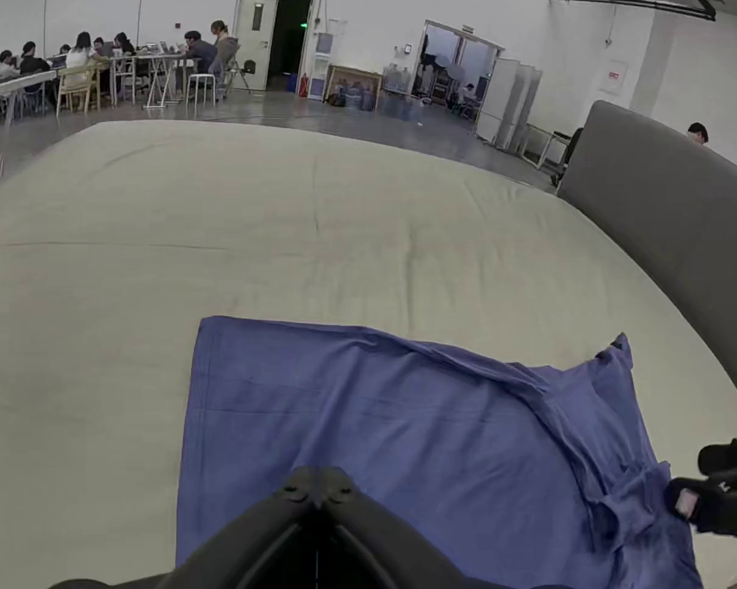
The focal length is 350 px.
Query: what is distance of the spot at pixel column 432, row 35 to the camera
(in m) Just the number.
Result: 6.09
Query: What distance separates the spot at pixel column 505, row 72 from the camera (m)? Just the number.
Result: 5.68
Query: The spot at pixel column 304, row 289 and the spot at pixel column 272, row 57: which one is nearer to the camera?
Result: spot at pixel column 304, row 289
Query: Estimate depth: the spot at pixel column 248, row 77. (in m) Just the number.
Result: 5.70
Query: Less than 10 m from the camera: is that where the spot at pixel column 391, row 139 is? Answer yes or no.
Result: yes
